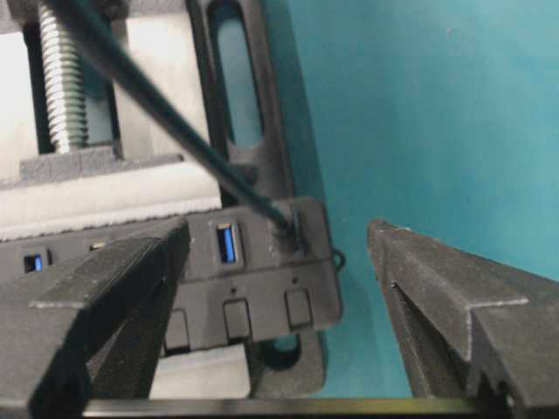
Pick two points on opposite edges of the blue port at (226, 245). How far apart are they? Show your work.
Actual size ≈ 1.3 cm
Opposite edges: (224, 224), (228, 263)
Size in pixels = √((228 − 224)² + (263 − 224)²) = 39 px
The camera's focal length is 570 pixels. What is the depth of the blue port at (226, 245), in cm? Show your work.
Depth = focal length × actual size / size in pixels = 570 × 1.3 / 39 = 19.0 cm
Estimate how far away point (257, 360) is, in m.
0.222
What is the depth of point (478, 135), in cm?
25.7
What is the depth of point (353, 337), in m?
0.242
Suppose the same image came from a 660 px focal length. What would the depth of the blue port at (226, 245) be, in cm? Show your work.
Depth = focal length × actual size / size in pixels = 660 × 1.3 / 39 = 22.0 cm
